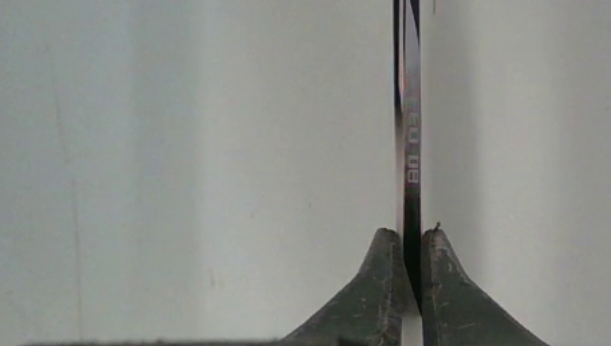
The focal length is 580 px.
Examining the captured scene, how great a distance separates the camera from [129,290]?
12.57 inches

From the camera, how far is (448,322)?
3.23 inches

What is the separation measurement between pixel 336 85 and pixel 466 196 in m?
0.093

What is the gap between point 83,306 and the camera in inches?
12.64

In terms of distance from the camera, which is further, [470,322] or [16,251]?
[16,251]

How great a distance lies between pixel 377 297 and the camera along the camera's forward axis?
9.6 cm

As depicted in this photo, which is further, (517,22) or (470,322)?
(517,22)

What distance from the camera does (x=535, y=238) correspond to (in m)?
0.300

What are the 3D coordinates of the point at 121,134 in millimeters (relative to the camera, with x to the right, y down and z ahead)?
(-94, -20, 323)

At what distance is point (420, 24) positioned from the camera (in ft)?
1.020

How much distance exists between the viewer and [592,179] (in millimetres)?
298

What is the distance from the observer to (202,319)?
31.5 centimetres

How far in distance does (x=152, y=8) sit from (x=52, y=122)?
0.078m

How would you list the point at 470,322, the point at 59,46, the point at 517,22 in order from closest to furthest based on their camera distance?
the point at 470,322 → the point at 517,22 → the point at 59,46

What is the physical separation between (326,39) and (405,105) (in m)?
0.056

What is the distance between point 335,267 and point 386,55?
0.117 metres

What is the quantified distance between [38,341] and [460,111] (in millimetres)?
249

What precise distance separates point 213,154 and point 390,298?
23.4 centimetres

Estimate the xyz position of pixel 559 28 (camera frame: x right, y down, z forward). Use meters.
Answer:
(0.142, -0.081, 0.304)

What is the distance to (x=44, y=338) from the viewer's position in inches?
12.69

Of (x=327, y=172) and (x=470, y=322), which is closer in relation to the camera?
(x=470, y=322)

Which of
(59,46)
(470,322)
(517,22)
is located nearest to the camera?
(470,322)

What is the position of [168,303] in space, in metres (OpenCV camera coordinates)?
(-0.069, 0.068, 0.317)
